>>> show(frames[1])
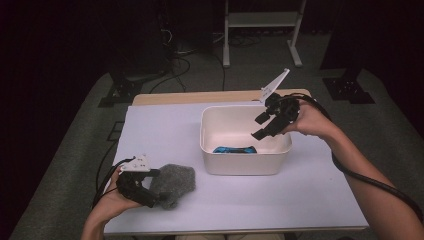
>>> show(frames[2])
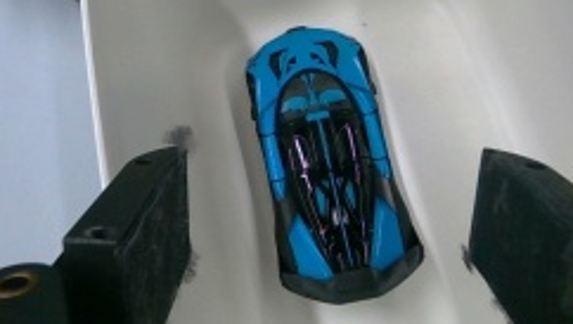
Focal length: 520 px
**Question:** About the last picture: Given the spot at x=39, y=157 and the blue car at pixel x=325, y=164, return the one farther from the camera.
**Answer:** the spot at x=39, y=157

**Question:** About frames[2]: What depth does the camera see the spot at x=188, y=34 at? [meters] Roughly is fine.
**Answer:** 0.27 m

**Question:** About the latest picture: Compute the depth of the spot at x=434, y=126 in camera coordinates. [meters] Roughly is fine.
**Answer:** 0.29 m

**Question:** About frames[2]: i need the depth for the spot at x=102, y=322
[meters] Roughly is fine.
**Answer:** 0.07 m

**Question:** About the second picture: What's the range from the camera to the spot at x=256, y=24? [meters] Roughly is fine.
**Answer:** 0.31 m

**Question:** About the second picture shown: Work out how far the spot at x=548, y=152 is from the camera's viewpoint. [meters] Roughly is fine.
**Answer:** 0.27 m

